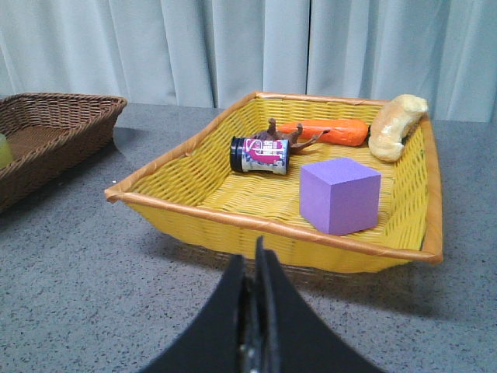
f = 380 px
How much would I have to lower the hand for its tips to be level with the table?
17.5 cm
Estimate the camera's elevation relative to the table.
25.8 cm
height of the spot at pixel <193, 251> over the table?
0.0 cm
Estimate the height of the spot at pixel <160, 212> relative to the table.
6.5 cm
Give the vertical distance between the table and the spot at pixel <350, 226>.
2.3 cm
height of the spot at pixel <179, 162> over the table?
5.7 cm
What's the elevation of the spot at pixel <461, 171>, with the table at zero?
0.0 cm
